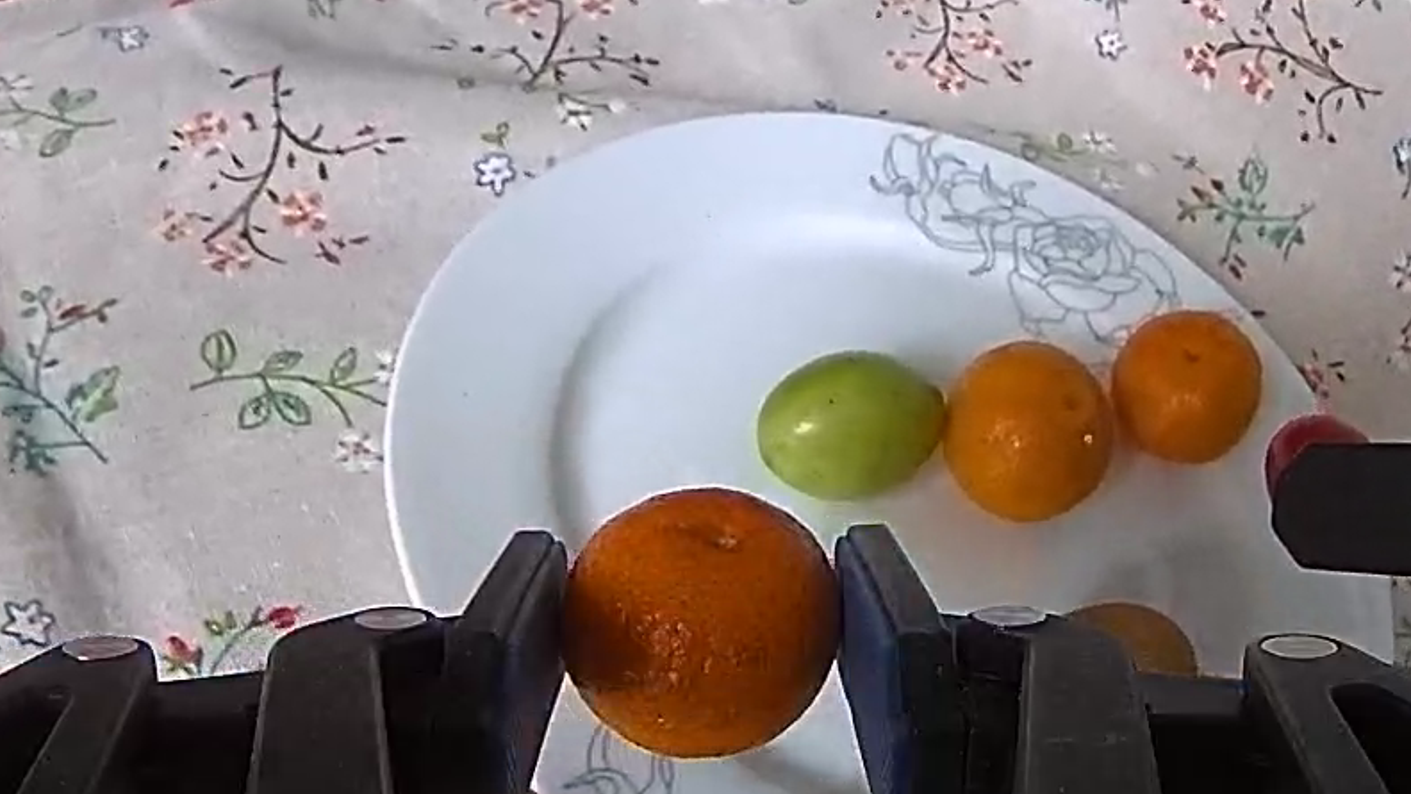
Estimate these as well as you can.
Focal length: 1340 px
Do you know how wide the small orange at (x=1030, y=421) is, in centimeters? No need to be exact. 3
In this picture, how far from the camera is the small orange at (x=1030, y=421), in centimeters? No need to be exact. 24
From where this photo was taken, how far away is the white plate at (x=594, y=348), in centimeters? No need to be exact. 26
